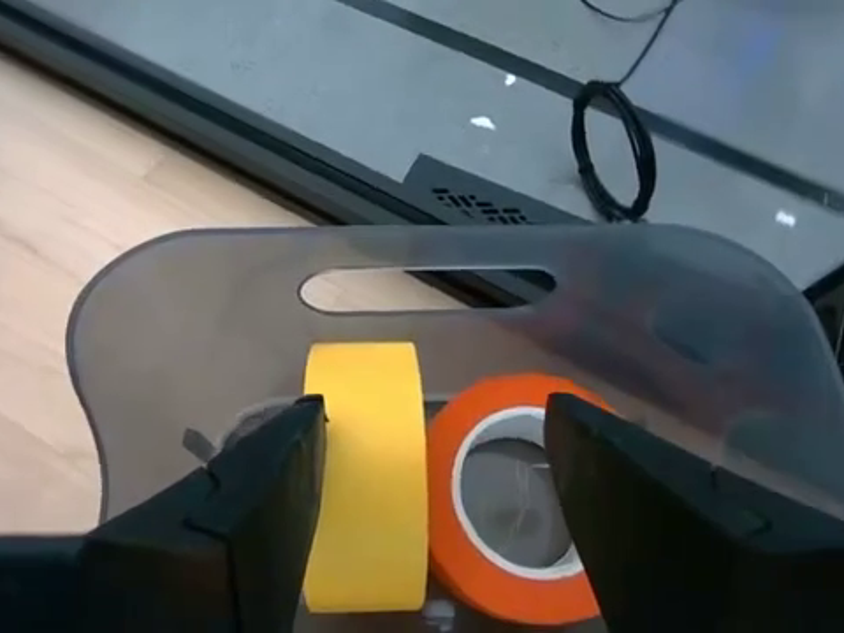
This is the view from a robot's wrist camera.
From the camera's view, a person staring at the orange tape near column 519, row 502 hears 'look at the yellow tape near column 363, row 466'. Which way do they turn, right or left? Answer: left
Would the yellow tape near column 363, row 466 have to move rightward in the image to sit directly above or below the orange tape near column 519, row 502? Answer: yes
